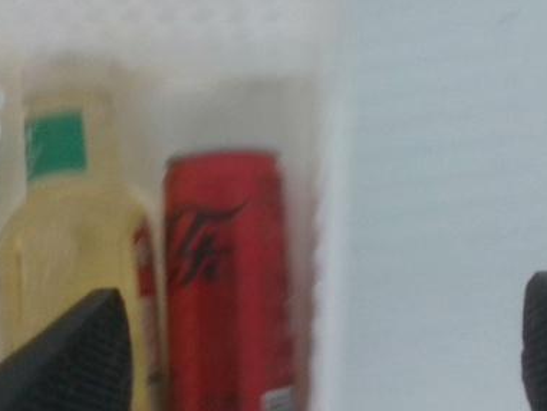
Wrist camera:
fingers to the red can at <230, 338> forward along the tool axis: 10.7cm.
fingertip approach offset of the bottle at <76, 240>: 11.9cm.
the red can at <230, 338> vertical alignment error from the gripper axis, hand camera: Down by 7.8cm.
